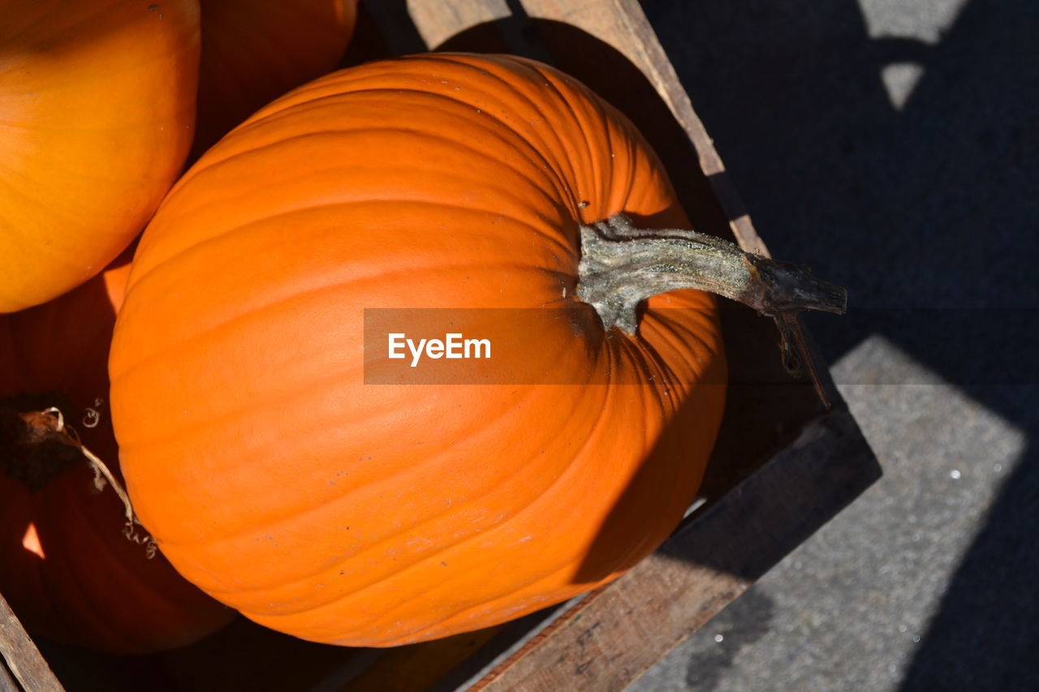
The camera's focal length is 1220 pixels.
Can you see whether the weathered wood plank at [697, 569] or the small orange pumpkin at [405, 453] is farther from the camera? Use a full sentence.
Between the weathered wood plank at [697, 569] and the small orange pumpkin at [405, 453], the object deeper in the scene is the weathered wood plank.
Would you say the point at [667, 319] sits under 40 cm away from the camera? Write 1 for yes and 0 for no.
0
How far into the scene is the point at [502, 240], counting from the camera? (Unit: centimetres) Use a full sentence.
The distance from the camera to the point at [502, 240] is 46.5 cm.
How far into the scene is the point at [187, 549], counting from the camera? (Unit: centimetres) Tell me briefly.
The point at [187, 549] is at a depth of 49.8 cm.
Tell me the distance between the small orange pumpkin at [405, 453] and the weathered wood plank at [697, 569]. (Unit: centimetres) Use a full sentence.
Taking depth into account, the small orange pumpkin at [405, 453] and the weathered wood plank at [697, 569] are 18.9 cm apart.
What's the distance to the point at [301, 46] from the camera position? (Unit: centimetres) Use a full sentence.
The camera's distance to the point at [301, 46] comes out to 59.3 cm.
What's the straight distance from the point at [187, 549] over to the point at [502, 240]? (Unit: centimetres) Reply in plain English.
Straight-line distance, the point at [187, 549] to the point at [502, 240]: 18.1 cm.
